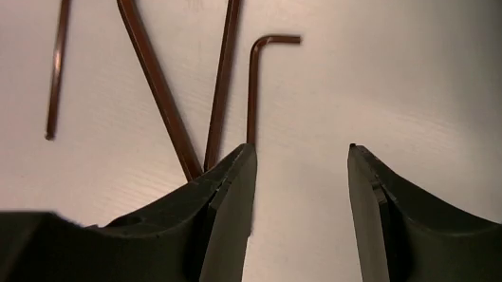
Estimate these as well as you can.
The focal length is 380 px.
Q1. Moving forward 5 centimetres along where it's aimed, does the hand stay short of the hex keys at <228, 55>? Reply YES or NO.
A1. YES.

